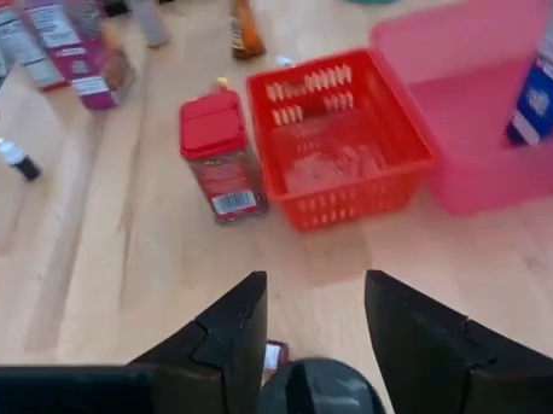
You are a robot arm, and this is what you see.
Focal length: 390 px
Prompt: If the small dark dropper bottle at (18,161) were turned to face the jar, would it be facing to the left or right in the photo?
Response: Right

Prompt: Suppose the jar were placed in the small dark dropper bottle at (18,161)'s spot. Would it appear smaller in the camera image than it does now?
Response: Yes

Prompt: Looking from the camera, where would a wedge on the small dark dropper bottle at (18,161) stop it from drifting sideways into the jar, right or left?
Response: Right

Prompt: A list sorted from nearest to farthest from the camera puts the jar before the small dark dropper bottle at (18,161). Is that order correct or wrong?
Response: Correct

